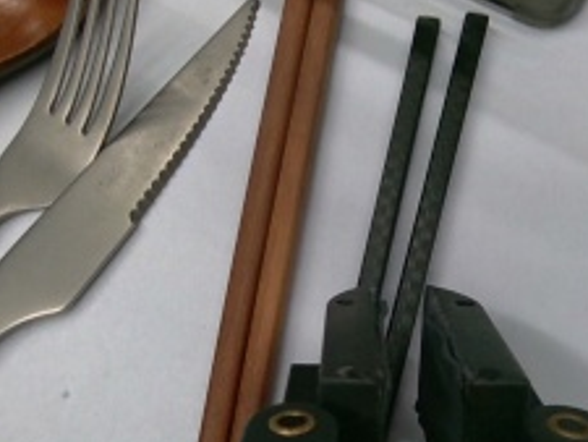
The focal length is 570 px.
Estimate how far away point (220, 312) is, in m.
0.126
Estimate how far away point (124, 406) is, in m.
0.121
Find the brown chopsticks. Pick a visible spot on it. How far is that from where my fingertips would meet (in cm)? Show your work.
Where the fingertips would meet: at (386, 323), depth ≈ 11.2 cm
Brown chopsticks: at (278, 173), depth ≈ 13.5 cm
Ahead = object depth − fingertip depth = 13.5 − 11.2 = 2.3 cm
Right of the fingertips ≈ -2.4 cm
Down from the fingertips ≈ -3.4 cm
Total distance = √(ahead² + right² + down²) = √(2.3² + (-2.4)² + (-3.4)²) = 4.8 cm
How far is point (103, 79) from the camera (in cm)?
13.9
